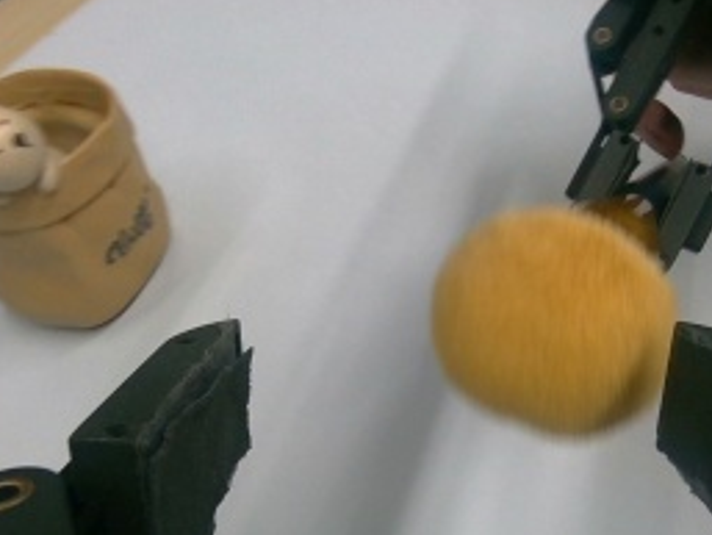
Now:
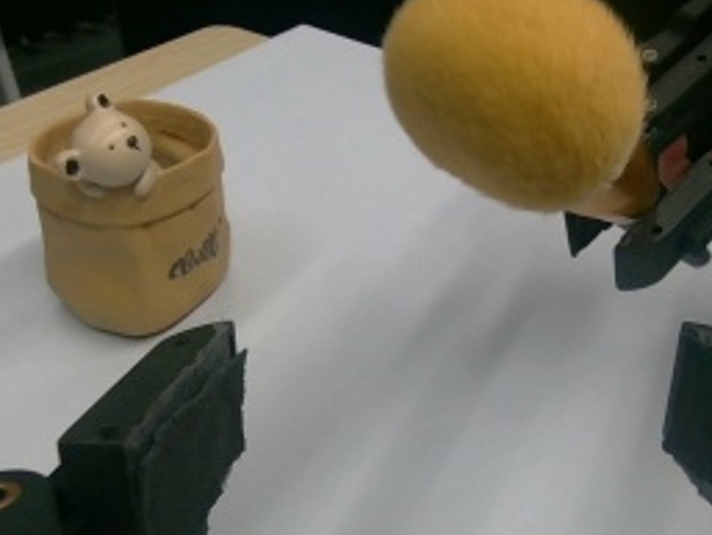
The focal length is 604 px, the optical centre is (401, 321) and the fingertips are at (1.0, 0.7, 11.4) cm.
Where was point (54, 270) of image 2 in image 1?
out of view
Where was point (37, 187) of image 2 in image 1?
out of view
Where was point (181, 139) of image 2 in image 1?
[81, 106]
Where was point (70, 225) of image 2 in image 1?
out of view
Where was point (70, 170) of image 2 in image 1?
out of view
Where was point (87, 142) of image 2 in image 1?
out of view
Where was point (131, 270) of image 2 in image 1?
[64, 266]
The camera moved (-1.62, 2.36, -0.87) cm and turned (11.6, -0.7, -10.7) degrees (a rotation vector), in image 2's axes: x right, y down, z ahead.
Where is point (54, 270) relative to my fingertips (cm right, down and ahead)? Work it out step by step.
Same point in image 1: out of view, so can't triangulate
Estimated depth ≈ 25.9 cm
Right of the camera ≈ -15.1 cm
Down from the camera ≈ -2.2 cm
Offset = (right, down, depth) - fingertips = (-15.1, -2.2, 25.9) - (1.0, 0.7, 11.4) = (-16.1, -2.9, 14.5) cm
Between the fingers? no
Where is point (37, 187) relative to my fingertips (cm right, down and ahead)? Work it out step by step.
Same point in image 1: out of view, so can't triangulate
Estimated depth ≈ 23.5 cm
Right of the camera ≈ -14.3 cm
Down from the camera ≈ -5.3 cm
Offset = (right, down, depth) - fingertips = (-14.3, -5.3, 23.5) - (1.0, 0.7, 11.4) = (-15.3, -6.0, 12.1) cm
Between the fingers? no
